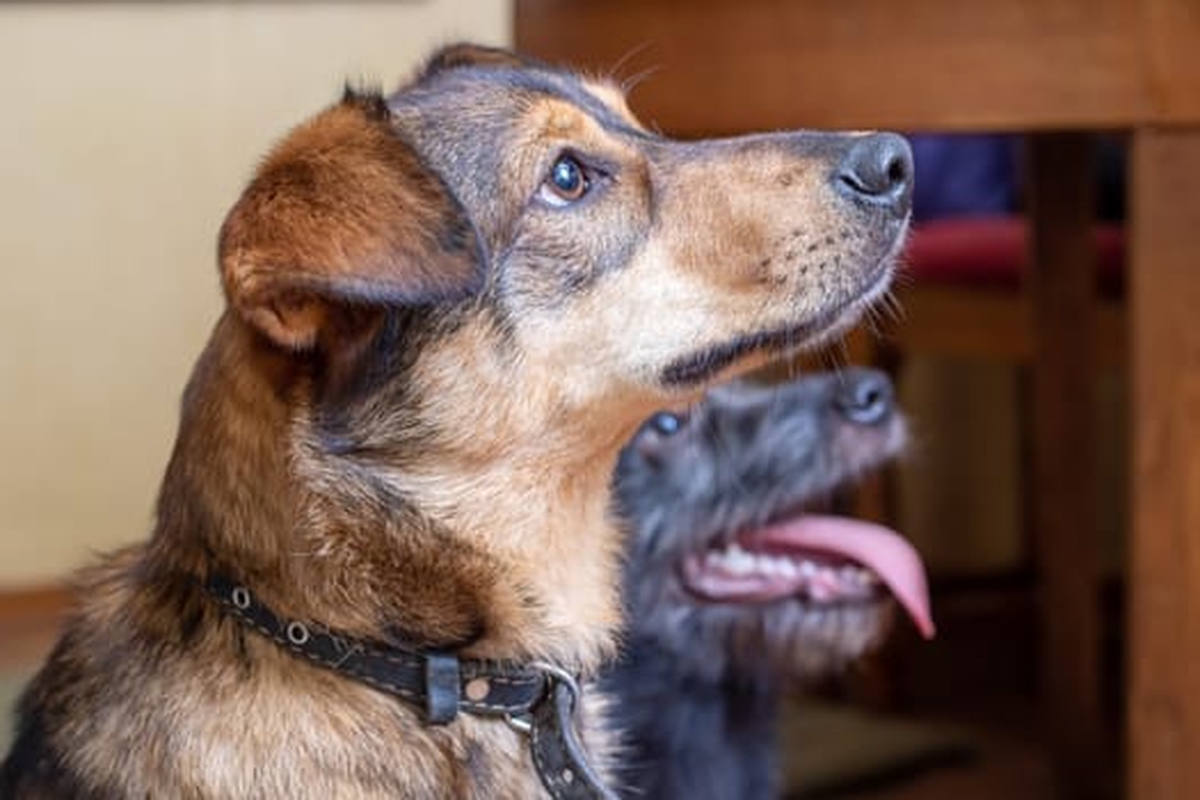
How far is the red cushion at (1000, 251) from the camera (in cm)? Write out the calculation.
Edges: (907, 246), (1125, 262)
Physical size ~ 10.6 cm
Size in pixels = sqrt((1125 - 907)**2 + (262 - 246)**2) = 219 px
Focal length ~ 4010 px
Depth = focal length * physical size / size in pixels = 4010 * 10.6 / 219 = 194.1 cm
